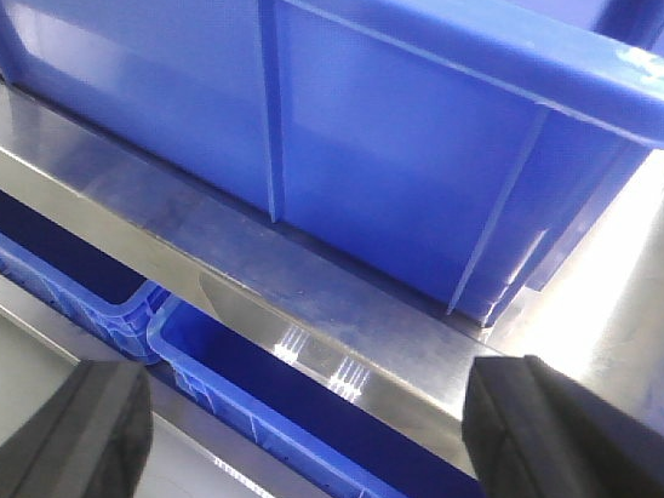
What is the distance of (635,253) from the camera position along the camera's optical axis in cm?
33.9

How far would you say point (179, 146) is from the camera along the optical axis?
31.5 centimetres

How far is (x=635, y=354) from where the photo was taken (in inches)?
11.94

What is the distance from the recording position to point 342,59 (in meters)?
0.209

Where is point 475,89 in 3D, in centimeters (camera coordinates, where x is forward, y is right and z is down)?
(19.0, 4.6, -5.1)

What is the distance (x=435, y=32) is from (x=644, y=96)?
0.056 meters

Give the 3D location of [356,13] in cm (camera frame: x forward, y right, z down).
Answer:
(17.9, 0.8, -7.1)

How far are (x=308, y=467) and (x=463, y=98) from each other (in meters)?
0.521

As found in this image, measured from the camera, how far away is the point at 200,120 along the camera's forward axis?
0.287m

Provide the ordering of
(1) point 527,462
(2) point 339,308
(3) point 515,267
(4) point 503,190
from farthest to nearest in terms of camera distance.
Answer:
(2) point 339,308 > (3) point 515,267 > (4) point 503,190 > (1) point 527,462

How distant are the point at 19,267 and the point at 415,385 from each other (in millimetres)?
607

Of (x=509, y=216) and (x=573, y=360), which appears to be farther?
(x=573, y=360)

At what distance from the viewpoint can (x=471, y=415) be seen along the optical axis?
0.123m

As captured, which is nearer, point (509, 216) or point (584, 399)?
point (584, 399)

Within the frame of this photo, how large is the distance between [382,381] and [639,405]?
0.401ft

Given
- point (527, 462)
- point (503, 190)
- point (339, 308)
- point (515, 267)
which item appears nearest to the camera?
point (527, 462)

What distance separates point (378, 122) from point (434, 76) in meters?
0.035

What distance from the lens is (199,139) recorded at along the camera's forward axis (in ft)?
0.987

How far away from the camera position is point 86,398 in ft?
0.309

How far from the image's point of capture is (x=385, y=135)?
228 millimetres

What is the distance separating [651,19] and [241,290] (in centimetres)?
33.0

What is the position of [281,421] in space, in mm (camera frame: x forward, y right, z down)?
(591, -49, 171)
